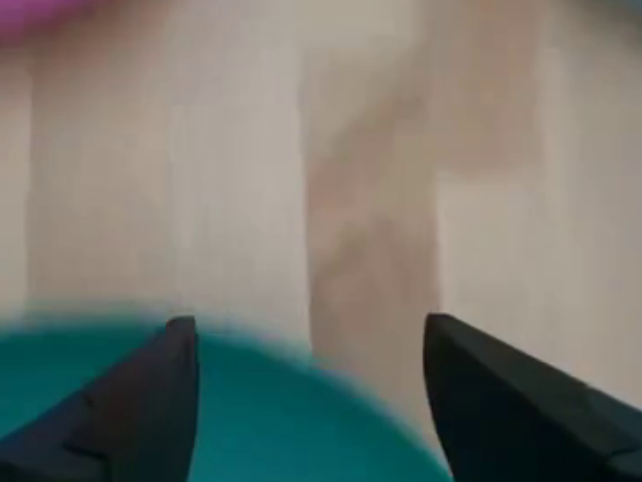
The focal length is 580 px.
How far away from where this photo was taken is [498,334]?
21.4 centimetres

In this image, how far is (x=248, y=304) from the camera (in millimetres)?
191

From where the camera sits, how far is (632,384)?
0.224 metres

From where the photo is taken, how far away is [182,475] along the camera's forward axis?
0.292ft

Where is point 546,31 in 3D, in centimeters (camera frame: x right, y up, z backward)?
(8.8, 8.2, -24.2)

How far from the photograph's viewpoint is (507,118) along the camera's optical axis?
0.230m

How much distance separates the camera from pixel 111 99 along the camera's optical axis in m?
0.190

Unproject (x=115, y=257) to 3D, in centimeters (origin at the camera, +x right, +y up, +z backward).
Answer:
(-6.7, -0.5, -18.2)

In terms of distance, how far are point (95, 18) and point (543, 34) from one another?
0.171m

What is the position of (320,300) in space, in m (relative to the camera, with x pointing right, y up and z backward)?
(-0.001, -0.020, -0.198)

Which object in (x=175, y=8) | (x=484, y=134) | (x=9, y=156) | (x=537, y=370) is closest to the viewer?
(x=537, y=370)

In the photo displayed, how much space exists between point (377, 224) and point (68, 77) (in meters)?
0.117

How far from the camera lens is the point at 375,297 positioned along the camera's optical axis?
0.668ft

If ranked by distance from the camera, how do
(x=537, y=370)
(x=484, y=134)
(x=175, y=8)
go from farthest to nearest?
1. (x=484, y=134)
2. (x=175, y=8)
3. (x=537, y=370)

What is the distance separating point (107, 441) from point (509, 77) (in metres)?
0.215

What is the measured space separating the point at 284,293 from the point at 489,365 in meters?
0.115

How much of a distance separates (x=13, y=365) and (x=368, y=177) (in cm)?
13.3

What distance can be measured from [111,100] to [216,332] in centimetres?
8.6

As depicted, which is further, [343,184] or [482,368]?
[343,184]

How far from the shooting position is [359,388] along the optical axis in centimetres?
19.6

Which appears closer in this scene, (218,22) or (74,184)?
(74,184)

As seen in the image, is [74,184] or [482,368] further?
[74,184]

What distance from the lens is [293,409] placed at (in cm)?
18.9
